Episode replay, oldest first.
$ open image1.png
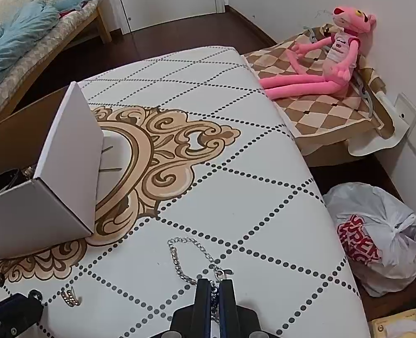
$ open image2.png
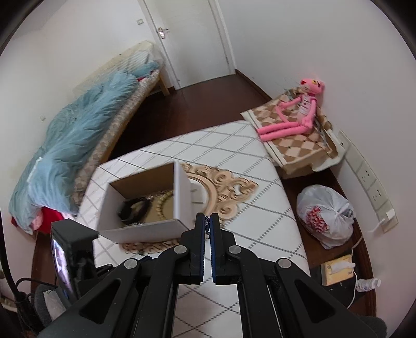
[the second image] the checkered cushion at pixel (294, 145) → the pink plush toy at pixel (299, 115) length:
16.3 cm
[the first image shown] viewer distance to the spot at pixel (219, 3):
200.9 cm
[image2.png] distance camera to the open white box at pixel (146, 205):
31.7 cm
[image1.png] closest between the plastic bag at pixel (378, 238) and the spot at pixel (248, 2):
the plastic bag at pixel (378, 238)
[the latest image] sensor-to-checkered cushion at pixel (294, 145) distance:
61.1 cm
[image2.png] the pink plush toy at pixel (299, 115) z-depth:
61.4 cm
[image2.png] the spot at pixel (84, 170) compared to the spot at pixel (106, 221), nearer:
the spot at pixel (106, 221)
